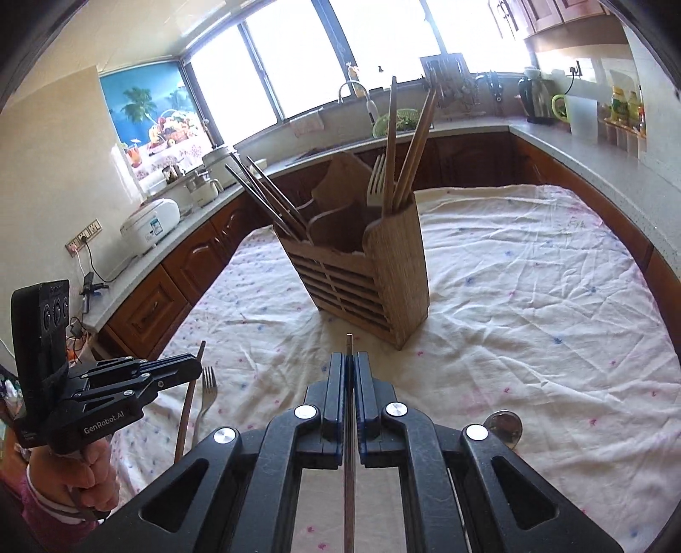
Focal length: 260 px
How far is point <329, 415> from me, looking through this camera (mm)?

75 mm

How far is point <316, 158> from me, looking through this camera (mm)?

1173 mm

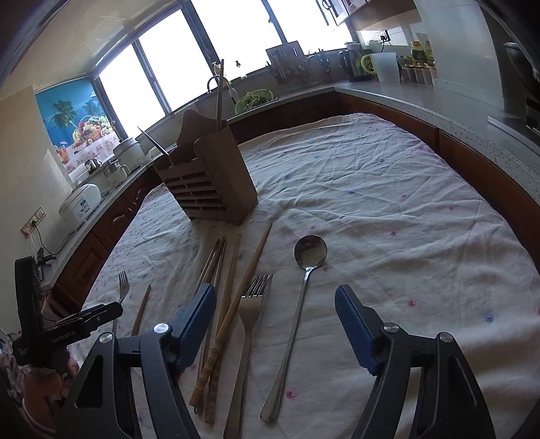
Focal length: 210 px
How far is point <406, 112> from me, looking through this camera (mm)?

379 mm

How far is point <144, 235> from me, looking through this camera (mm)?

425 mm

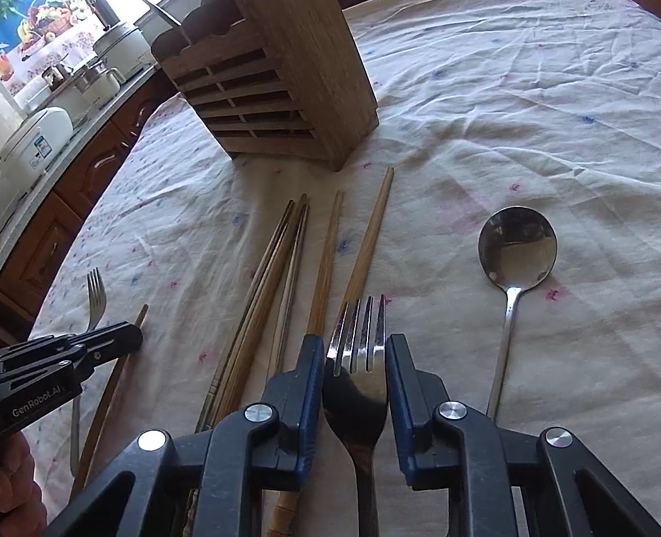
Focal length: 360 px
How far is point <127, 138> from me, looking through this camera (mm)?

1117 mm

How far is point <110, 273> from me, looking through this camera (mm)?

301 mm

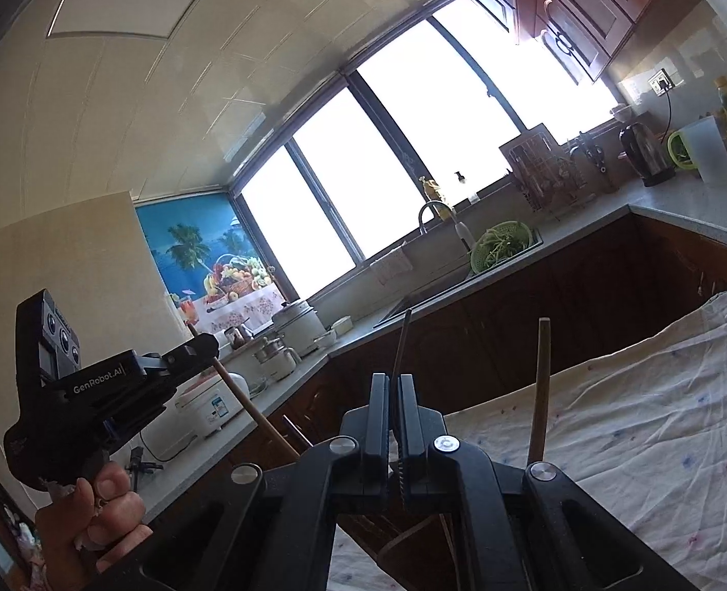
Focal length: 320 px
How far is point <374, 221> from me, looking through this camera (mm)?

2020 mm

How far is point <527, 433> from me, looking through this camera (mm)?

327 mm

